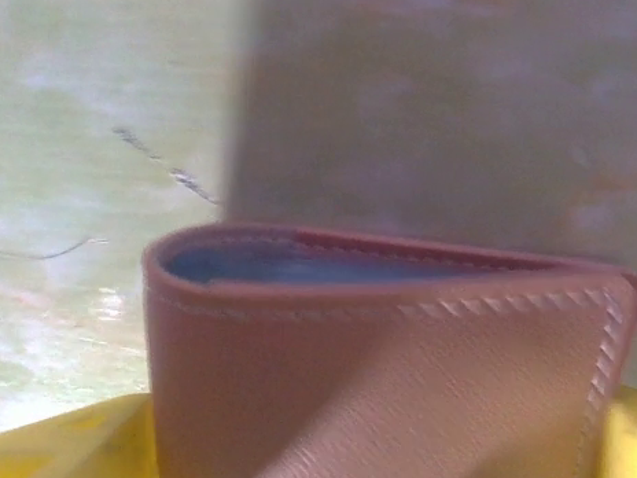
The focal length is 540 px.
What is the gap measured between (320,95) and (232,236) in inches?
1.05

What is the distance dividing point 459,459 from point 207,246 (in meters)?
0.049

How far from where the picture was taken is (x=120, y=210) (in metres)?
0.091

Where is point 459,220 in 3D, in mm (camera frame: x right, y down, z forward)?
(23, -3, 86)

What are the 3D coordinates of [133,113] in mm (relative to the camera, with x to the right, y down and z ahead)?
(-29, -20, 85)

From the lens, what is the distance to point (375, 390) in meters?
0.074

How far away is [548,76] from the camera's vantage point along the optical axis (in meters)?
0.076

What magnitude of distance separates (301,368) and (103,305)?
45mm

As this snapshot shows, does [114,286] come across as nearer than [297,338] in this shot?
No

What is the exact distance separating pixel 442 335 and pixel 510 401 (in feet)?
0.049

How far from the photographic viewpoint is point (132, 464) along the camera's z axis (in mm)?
88

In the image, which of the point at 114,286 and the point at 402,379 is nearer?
the point at 402,379

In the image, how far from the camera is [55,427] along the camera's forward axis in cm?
8.2

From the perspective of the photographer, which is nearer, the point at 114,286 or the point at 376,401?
the point at 376,401

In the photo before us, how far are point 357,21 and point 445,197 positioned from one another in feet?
0.100

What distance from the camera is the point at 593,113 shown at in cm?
7.8

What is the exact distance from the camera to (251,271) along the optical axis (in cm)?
8.4

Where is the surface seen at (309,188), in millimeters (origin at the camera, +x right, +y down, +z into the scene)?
(-1, -8, 87)

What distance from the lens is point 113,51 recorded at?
82mm

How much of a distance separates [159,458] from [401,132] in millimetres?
62

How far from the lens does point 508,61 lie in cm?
7.6
